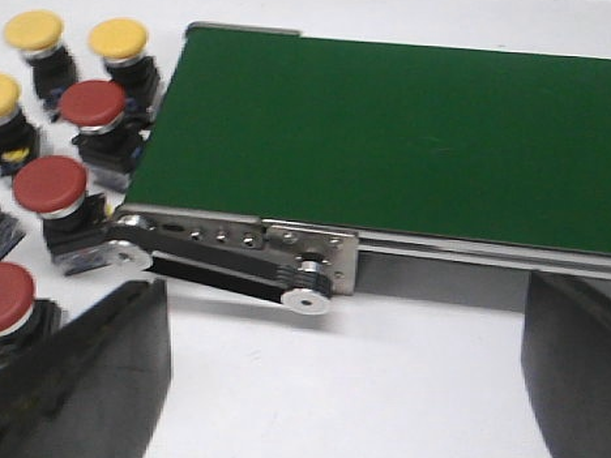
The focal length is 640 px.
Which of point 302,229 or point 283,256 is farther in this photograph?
point 283,256

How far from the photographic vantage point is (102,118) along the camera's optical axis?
0.379 m

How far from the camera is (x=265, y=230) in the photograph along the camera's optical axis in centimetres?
34.9

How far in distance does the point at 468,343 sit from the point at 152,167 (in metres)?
0.206

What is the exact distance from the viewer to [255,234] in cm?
34.6

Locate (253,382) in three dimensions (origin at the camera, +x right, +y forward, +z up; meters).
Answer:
(-0.028, 0.367, -0.085)

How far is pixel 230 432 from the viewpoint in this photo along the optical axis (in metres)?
0.353

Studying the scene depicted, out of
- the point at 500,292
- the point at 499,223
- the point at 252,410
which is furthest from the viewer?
the point at 500,292

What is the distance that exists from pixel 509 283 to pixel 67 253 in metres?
0.265

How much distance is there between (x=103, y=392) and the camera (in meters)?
0.092

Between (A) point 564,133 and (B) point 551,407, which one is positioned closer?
(B) point 551,407

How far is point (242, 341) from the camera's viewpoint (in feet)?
1.248

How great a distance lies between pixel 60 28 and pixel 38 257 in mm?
150

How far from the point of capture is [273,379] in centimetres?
36.7

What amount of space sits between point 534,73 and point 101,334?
364mm

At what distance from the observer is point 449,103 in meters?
0.382

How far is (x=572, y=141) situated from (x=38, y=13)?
35.2 cm

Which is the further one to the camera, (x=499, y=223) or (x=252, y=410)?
(x=252, y=410)

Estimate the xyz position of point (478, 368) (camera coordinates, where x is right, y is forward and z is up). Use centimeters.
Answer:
(9.8, 36.5, -7.8)

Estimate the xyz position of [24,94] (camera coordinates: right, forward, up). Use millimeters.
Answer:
(-211, 493, 102)

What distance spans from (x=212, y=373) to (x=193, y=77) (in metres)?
0.179

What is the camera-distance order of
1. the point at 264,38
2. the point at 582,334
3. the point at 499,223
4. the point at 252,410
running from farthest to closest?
the point at 264,38
the point at 252,410
the point at 499,223
the point at 582,334

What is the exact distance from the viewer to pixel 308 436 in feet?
1.149
